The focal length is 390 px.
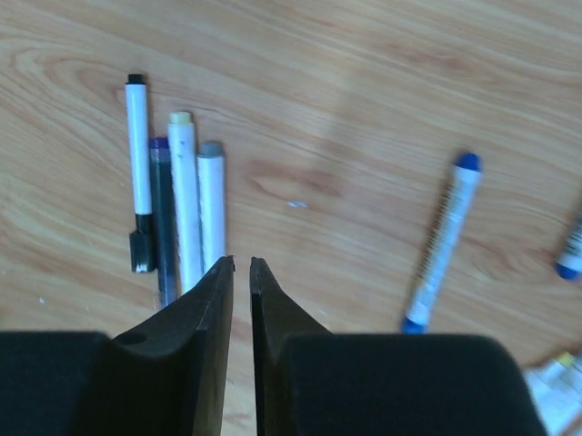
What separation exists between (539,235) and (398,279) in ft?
0.245

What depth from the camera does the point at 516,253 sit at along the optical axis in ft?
0.714

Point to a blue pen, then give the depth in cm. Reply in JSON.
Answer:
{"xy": [440, 242], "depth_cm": 20.5}

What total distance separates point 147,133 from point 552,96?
0.198 m

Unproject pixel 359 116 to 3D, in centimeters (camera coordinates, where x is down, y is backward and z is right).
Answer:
(-5.0, -19.7, 3.4)

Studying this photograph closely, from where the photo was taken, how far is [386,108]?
196 millimetres

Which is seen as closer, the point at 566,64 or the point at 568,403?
the point at 566,64

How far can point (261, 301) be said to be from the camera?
9.7 centimetres

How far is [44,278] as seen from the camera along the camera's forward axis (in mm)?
225

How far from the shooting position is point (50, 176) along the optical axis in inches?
8.16

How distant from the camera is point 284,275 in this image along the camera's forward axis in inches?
8.77

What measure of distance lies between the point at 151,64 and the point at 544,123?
195mm

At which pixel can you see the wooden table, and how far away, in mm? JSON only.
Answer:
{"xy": [329, 74], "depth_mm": 192}

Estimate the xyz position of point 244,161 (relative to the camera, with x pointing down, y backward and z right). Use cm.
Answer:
(-3.0, -20.4, -2.5)

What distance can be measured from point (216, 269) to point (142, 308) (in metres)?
0.131

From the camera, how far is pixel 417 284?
21.9 cm

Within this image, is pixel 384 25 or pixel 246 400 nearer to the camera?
pixel 384 25

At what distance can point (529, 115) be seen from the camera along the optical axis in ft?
0.647

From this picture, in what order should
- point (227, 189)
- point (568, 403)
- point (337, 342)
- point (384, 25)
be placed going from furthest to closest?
point (568, 403)
point (227, 189)
point (384, 25)
point (337, 342)
